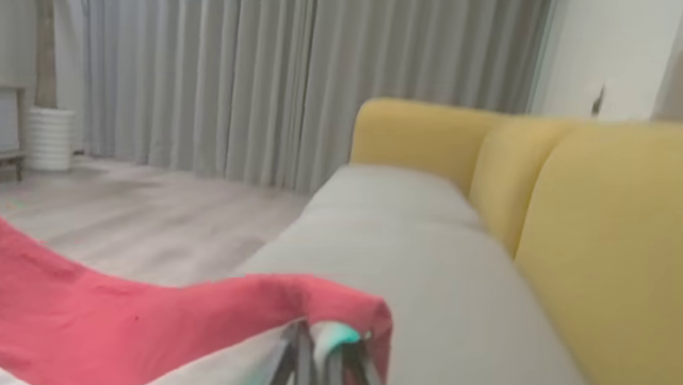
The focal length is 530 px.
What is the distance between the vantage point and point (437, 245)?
1.141 m

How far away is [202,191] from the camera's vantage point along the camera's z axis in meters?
3.246

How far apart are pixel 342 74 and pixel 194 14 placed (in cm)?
106.8

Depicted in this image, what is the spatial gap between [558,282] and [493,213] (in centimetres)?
74.9

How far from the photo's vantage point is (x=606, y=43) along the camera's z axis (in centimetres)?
215.5

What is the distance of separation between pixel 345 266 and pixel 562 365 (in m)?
0.370

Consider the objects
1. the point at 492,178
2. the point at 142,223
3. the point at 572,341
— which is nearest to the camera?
the point at 572,341

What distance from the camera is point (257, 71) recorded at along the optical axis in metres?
3.691

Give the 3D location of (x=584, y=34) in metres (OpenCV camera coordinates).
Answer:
(1.068, -0.681, 2.523)

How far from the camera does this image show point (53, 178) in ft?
9.842

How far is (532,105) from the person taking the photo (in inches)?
130.47

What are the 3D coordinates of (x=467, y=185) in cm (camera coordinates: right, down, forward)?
(61.7, -2.9, 267.6)

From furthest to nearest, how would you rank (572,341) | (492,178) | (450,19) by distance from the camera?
(450,19) → (492,178) → (572,341)

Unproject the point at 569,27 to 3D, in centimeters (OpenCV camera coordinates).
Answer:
(111.2, -79.1, 280.5)

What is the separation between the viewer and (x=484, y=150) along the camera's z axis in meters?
2.470

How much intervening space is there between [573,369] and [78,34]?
12.847 ft

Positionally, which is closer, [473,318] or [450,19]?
[473,318]

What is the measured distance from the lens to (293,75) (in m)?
3.665

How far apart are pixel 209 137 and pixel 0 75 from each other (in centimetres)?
129.1

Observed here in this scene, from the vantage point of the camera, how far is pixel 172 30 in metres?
3.736

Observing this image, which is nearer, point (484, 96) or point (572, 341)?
point (572, 341)

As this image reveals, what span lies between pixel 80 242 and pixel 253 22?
2.181m

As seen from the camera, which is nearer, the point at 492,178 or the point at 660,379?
the point at 660,379
